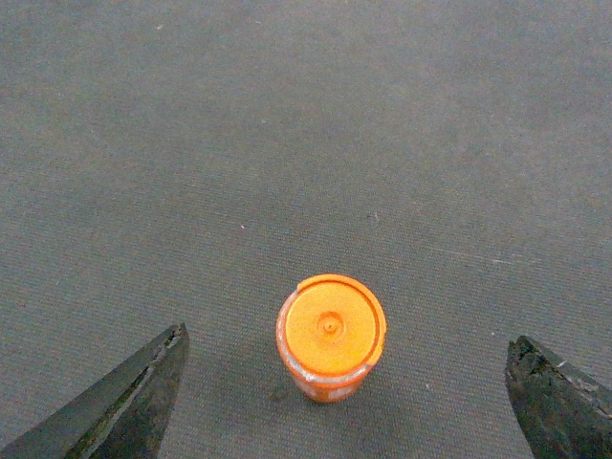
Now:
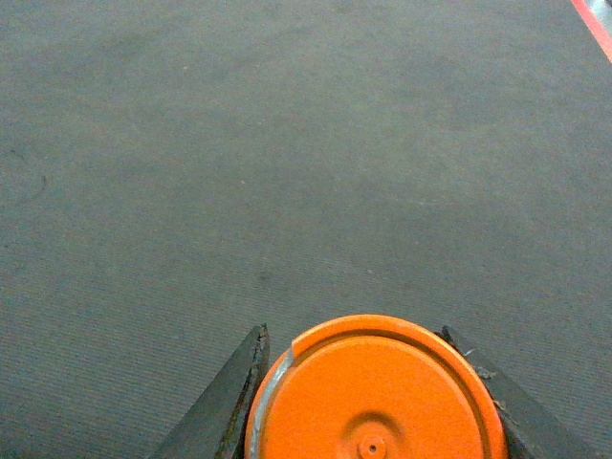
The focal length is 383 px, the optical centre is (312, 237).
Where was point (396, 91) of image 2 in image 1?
[450, 61]
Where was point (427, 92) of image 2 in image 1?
[493, 61]
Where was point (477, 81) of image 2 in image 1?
[562, 40]
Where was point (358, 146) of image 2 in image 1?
[402, 161]
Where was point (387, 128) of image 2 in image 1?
[441, 127]
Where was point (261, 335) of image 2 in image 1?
on the gripper
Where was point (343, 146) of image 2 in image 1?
[381, 161]
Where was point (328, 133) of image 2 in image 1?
[359, 138]
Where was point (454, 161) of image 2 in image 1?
[539, 184]
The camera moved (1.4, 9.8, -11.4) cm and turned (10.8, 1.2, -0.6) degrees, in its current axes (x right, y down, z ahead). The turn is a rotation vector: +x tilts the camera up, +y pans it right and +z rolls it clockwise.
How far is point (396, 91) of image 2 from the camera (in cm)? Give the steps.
Match in image 1: (450, 61)
Lens distortion: small
Corrected for the turn = (450, 61) rotated by (-10.8, -1.2, 0.6) degrees = (434, 145)
Shift in y = 145 - 91 = 54 px
Pixels from centre = 145 - 237 = -92 px
Depth = (focal length * move down - pixels from centre * move ahead) / shift = (383 * 9.8 - (-92) * (-11.4)) / 54 = (3753.4 - 1048.8) / 54 = 2704.6 / 54 = 50.1 cm
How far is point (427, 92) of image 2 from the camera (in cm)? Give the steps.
Match in image 1: (493, 61)
Lens distortion: small
Corrected for the turn = (493, 61) rotated by (-10.8, -1.2, 0.6) degrees = (474, 145)
Shift in y = 145 - 92 = 53 px
Pixels from centre = 145 - 237 = -92 px
Depth = (focal length * move down - pixels from centre * move ahead) / shift = (383 * 9.8 - (-92) * (-11.4)) / 53 = (3753.4 - 1048.8) / 53 = 2704.6 / 53 = 51.0 cm
